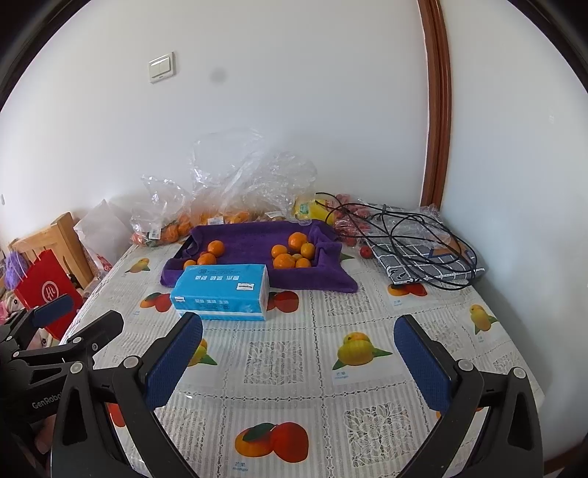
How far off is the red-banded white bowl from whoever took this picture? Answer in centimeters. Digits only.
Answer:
no red-banded white bowl in this image
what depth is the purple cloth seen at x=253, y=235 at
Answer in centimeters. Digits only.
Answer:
57.6
